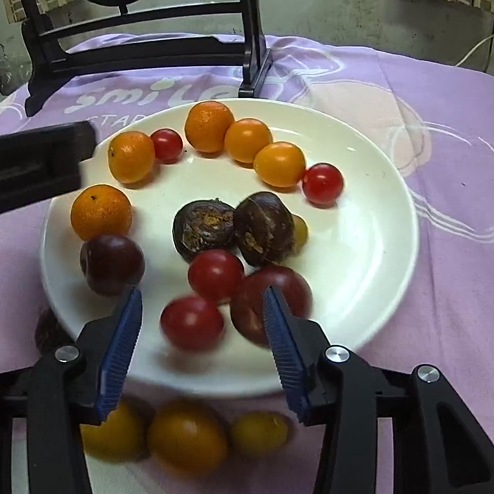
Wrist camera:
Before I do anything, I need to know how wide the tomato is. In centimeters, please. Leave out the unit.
3.2

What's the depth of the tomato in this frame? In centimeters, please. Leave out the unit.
14.7

